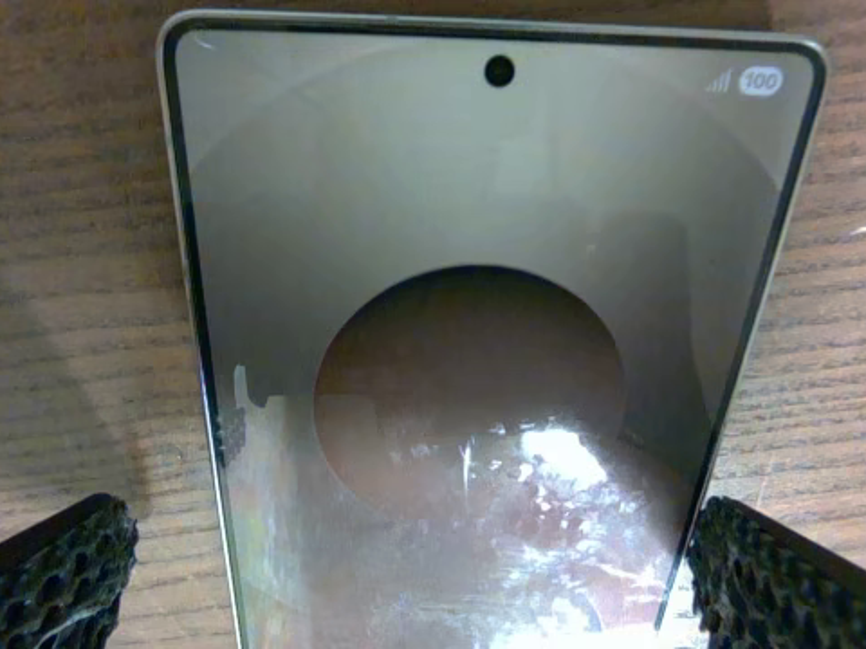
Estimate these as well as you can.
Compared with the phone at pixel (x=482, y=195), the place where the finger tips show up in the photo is lower.
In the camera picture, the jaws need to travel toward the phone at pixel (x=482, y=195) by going up.
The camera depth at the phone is 7 cm.
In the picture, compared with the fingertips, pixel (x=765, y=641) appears lower.
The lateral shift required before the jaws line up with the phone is 1 cm right.
